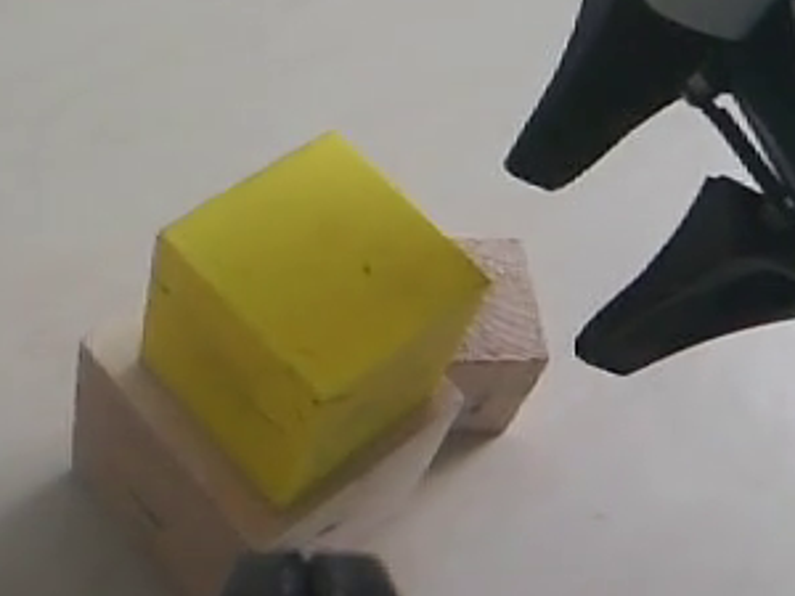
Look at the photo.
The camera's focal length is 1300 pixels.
Prompt: Tell me if the yellow cube at x=314, y=308 is up or down from the small cube at x=189, y=509 in this photo.
Response: Up.

Prompt: Toward which side of the frame must the yellow cube at x=314, y=308 be moved to get to the small cube at x=189, y=509? Say left or right.
Response: Left.

Prompt: Based on the image, is the yellow cube at x=314, y=308 less than 14 cm across? True or false?
Response: True.

